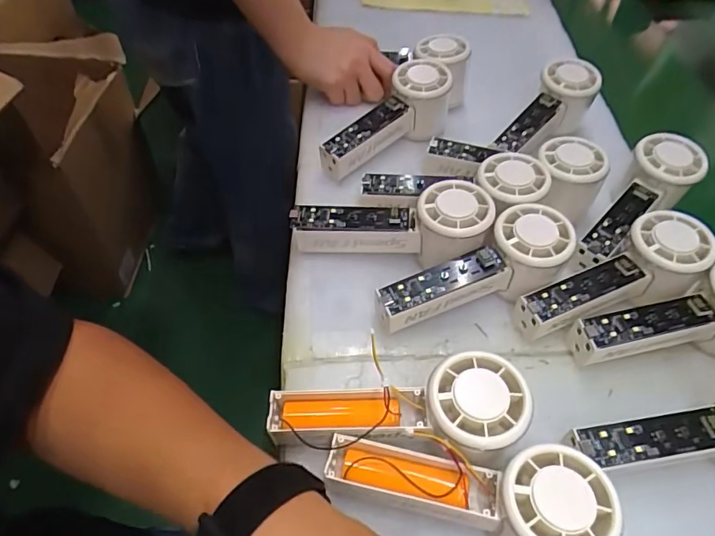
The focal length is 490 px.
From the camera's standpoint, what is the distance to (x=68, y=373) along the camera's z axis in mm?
296

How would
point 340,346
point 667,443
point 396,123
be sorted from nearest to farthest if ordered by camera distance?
1. point 667,443
2. point 340,346
3. point 396,123

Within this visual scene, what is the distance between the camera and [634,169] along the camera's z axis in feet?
1.44

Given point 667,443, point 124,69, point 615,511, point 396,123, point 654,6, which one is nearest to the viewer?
point 615,511

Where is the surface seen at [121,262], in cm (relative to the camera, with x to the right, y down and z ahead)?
(-62.3, -1.6, 129.7)

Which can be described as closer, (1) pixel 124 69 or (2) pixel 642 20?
(2) pixel 642 20

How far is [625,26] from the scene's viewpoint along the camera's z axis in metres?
0.87

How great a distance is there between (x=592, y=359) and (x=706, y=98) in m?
1.86

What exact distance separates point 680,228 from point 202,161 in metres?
0.89

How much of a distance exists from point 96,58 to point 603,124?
1080 millimetres

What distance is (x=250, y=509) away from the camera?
0.713ft

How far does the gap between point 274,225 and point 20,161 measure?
530mm

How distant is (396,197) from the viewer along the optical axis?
41.1 cm

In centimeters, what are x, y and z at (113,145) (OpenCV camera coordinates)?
(-58.1, -29.2, 117.3)

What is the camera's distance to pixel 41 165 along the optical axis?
0.87 metres

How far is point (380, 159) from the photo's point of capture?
48.0 cm

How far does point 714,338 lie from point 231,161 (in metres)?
0.86

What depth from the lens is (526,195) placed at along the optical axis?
38.3 centimetres

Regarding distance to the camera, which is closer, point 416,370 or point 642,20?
point 416,370

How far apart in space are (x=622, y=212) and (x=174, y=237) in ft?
3.70

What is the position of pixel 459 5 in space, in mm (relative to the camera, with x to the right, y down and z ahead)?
(147, -375, 704)

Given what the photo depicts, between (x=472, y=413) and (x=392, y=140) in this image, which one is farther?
(x=392, y=140)

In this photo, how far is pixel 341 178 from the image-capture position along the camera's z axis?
0.46m
